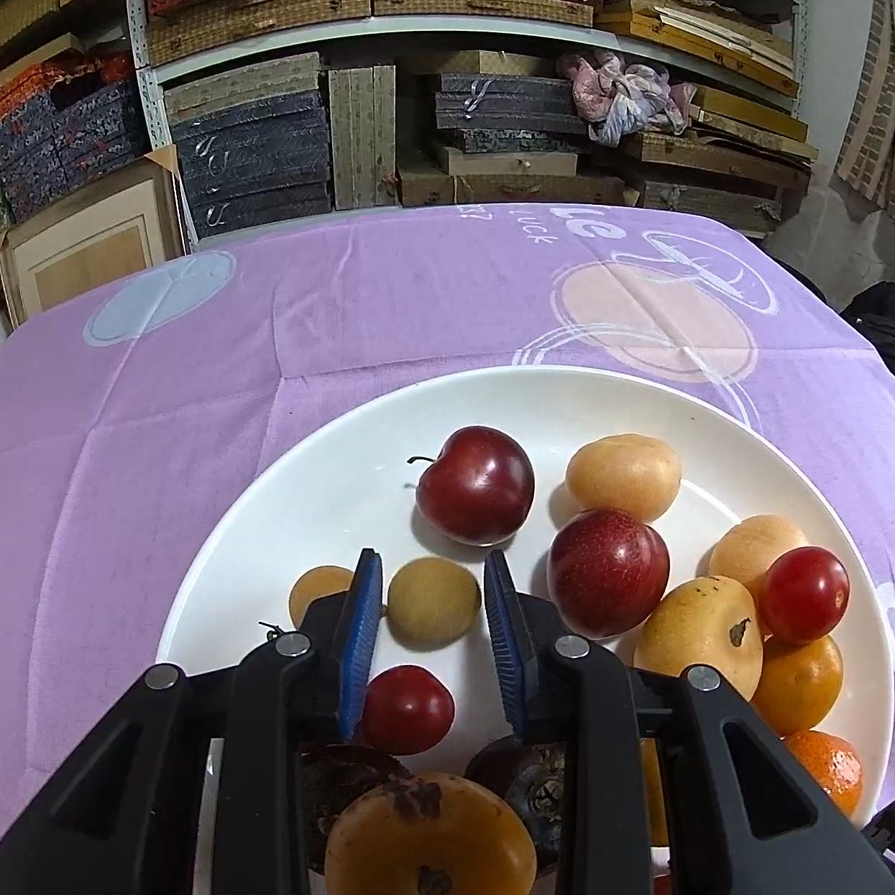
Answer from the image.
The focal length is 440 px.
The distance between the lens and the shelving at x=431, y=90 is 84.2 centimetres.
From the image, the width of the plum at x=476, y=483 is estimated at 3.6 centimetres.
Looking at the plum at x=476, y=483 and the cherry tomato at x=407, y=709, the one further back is the plum.
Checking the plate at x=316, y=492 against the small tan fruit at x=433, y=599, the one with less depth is the small tan fruit.
